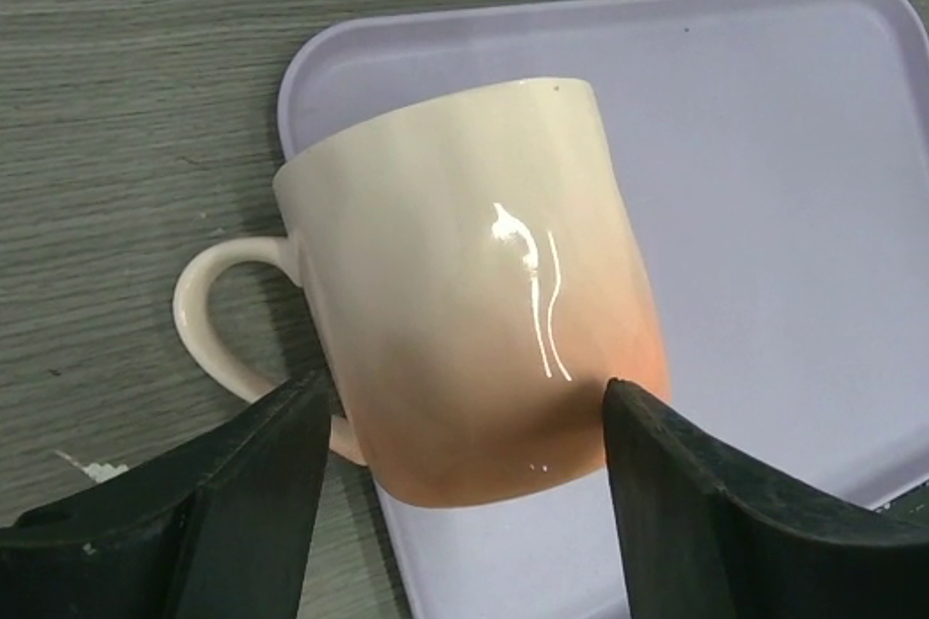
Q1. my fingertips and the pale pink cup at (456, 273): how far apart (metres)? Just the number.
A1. 0.026

